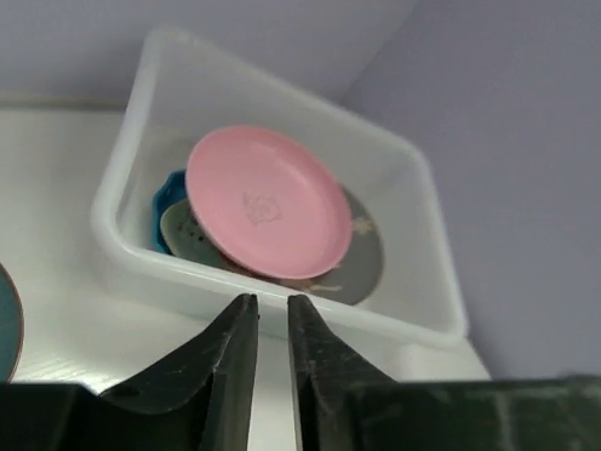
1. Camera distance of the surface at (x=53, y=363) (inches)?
15.1 in
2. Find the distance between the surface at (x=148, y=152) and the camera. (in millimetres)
553 mm
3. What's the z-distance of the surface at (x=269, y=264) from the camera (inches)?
18.7 in
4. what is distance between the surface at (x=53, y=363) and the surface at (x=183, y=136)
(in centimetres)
31.3 cm
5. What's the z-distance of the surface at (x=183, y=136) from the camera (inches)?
23.3 in
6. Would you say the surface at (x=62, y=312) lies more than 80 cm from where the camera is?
Nope
